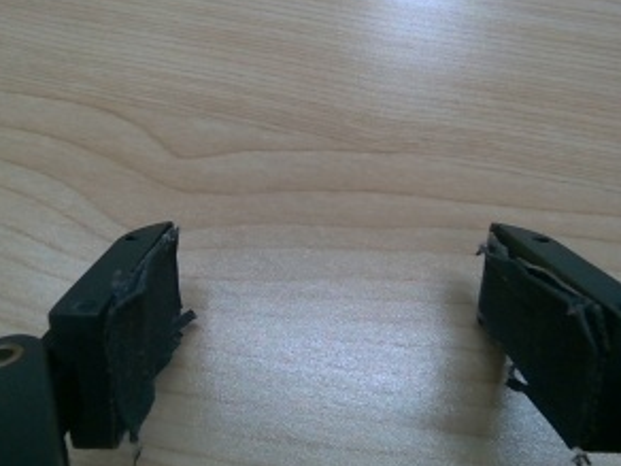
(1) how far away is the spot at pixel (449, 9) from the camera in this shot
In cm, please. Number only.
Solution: 16.4
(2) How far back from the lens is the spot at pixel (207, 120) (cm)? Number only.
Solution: 13.6
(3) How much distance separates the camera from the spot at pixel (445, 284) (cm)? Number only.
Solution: 11.5
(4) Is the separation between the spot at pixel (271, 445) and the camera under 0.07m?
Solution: No.
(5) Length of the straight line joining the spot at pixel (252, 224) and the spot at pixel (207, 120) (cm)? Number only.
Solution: 3.8
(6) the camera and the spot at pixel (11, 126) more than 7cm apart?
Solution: Yes.
